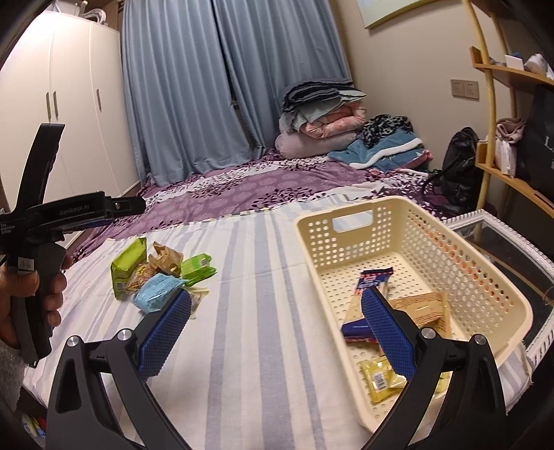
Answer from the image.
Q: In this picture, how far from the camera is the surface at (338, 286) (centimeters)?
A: 30.8 centimeters
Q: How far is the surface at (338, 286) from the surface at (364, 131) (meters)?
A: 1.126 meters
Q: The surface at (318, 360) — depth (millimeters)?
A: 211 millimeters
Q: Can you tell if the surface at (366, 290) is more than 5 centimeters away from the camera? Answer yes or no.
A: Yes
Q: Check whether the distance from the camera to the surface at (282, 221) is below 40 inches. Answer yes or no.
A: Yes
